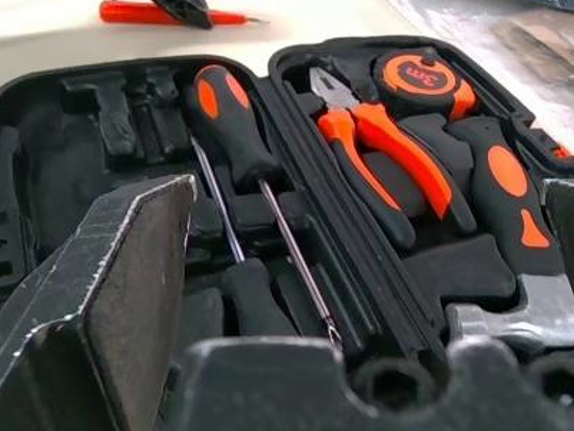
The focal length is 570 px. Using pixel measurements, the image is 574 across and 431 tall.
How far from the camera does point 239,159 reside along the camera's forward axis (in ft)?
0.919

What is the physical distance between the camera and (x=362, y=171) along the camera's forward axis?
277mm

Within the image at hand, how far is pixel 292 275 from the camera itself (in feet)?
0.801

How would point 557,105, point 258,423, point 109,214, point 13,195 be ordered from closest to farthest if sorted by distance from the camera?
point 258,423
point 109,214
point 13,195
point 557,105

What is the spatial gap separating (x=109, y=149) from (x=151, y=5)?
17.6 centimetres

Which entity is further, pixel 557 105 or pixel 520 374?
pixel 557 105

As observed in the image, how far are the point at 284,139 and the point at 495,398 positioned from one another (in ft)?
0.825

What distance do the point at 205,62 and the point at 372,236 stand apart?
0.159m

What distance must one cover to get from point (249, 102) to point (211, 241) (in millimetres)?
103

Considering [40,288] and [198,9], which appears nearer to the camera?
[40,288]

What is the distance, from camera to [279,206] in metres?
0.266

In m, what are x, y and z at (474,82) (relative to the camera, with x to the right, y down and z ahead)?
(0.121, -0.086, 0.350)

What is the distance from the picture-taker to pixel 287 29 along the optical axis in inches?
16.96

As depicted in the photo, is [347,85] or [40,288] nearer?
[40,288]

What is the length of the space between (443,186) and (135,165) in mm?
156

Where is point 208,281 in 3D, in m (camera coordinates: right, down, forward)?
(-0.033, 0.028, 0.245)

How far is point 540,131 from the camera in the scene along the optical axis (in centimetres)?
31.3

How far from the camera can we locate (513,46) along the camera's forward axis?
435 millimetres

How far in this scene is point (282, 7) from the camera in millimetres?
456

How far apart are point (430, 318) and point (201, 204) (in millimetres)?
114

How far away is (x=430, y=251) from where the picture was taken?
0.821 feet

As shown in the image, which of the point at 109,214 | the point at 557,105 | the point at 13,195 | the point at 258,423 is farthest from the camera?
the point at 557,105

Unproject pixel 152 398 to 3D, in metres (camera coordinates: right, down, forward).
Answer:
(-0.018, 0.024, 0.077)
